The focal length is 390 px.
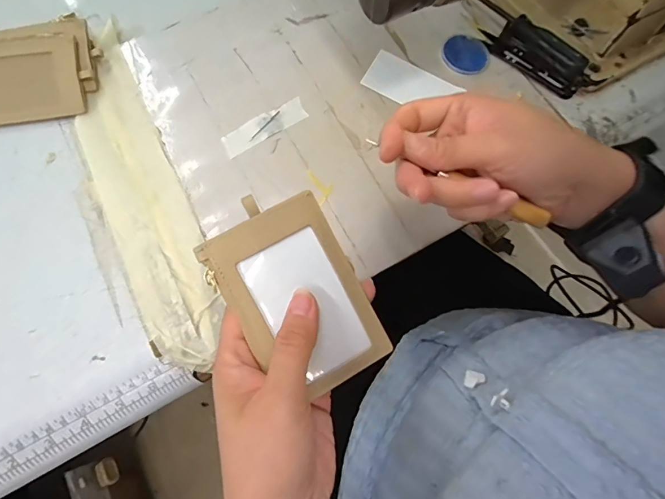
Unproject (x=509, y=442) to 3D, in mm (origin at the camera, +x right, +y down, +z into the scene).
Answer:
(99, 108, 234)

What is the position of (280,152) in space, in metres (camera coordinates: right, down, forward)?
(-0.049, -0.091, 0.359)

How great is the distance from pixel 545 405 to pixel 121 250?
1.038 ft

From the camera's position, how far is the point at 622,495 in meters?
0.195

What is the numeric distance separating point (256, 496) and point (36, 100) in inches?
14.51

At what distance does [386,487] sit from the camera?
0.304 meters

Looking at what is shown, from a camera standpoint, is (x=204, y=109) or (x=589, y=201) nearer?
(x=589, y=201)

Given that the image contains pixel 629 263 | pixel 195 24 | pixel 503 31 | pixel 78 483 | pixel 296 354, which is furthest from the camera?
pixel 78 483

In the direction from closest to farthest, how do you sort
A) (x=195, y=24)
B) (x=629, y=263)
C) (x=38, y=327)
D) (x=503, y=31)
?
(x=629, y=263), (x=38, y=327), (x=195, y=24), (x=503, y=31)

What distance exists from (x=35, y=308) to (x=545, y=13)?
559mm

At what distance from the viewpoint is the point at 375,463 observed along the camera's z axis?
1.217 feet

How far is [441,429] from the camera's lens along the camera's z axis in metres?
0.304

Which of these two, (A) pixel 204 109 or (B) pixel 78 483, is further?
(B) pixel 78 483

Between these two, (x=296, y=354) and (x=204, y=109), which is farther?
(x=204, y=109)

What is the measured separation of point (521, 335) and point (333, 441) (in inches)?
7.34

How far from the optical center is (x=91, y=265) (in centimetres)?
31.0

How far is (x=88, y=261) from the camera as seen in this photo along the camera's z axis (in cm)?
31.1

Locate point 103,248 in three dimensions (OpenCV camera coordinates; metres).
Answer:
(-0.188, -0.001, 0.315)

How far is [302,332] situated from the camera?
0.690 ft

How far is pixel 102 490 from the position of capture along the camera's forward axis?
59.7cm

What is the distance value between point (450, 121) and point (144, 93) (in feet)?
0.928

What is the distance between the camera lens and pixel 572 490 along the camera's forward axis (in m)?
0.205

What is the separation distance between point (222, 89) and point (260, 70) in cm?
4.2
